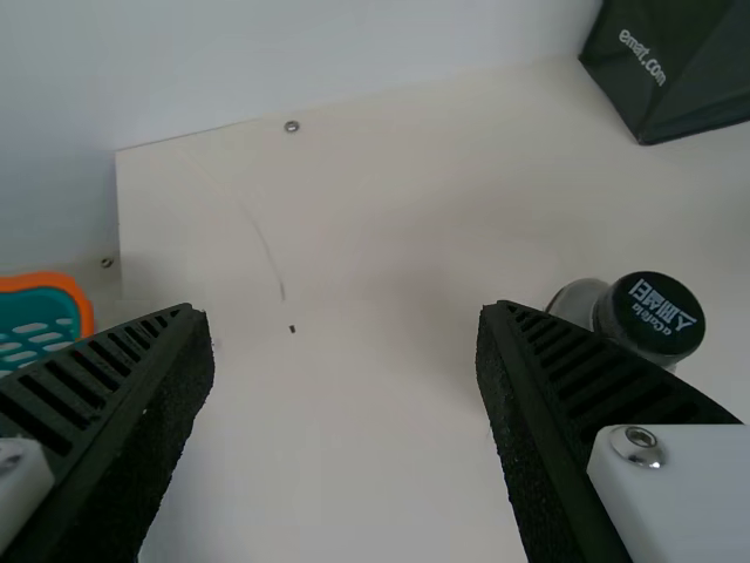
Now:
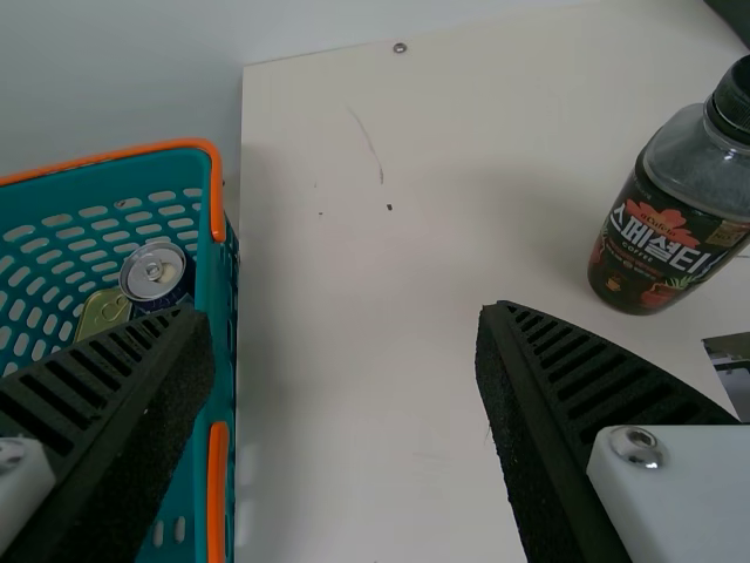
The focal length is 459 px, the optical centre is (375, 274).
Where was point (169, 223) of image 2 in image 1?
[45, 348]
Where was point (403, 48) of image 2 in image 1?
[296, 127]
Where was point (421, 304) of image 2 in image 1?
[334, 446]
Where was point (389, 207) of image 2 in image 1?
[295, 329]
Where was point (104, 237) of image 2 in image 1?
out of view
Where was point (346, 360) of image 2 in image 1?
[260, 523]
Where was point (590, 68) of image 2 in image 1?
[488, 148]
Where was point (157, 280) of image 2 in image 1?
hidden
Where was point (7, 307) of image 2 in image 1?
out of view
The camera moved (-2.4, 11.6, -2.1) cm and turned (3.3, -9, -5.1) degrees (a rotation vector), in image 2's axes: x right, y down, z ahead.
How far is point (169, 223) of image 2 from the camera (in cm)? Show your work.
Same point in image 1: (45, 348)
Lens distortion: small
Without the rotation = (45, 348) rotated by (-3.3, 9, 5.1) degrees = (136, 343)
Disparity in y = 343 − 223 = 120 px
Pixels from centre = 343 − 274 = 69 px
Depth = (focal length × move down − pixels from centre × move ahead) / disparity = (459 × 11.6 − 69 × (-2.1)) / 120 = (5324.4 − (-144.9)) / 120 = 5469.3 / 120 = 45.6 cm
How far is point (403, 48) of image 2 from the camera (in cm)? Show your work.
Same point in image 1: (296, 127)
Lens distortion: small
Without the rotation = (296, 127) rotated by (-3.3, 9, 5.1) degrees = (381, 154)
Disparity in y = 154 − 48 = 106 px
Pixels from centre = 154 − 274 = -120 px
Depth = (focal length × move down − pixels from centre × move ahead) / disparity = (459 × 11.6 − (-120) × (-2.1)) / 106 = (5324.4 − 252) / 106 = 5072.4 / 106 = 47.9 cm
